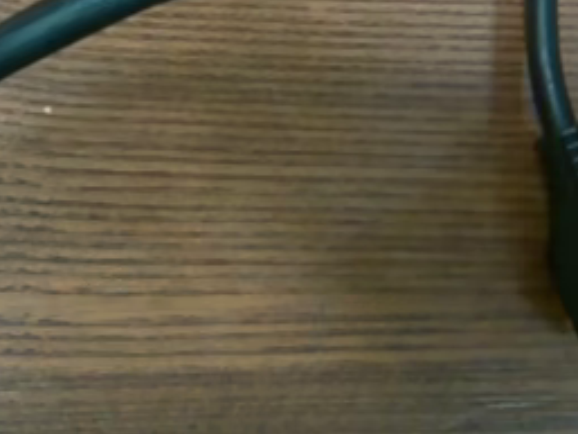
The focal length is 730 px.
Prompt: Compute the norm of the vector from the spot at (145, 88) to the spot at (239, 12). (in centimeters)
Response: Roughly 2.4cm.

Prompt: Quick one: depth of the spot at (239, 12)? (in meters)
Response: The camera is 0.144m from the spot at (239, 12).

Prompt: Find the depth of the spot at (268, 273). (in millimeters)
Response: 147mm.

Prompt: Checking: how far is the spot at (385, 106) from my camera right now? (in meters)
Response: The spot at (385, 106) sits about 0.154m away.

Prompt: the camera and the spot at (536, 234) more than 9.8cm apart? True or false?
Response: True.

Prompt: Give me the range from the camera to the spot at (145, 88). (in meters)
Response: 0.138m, roughly.

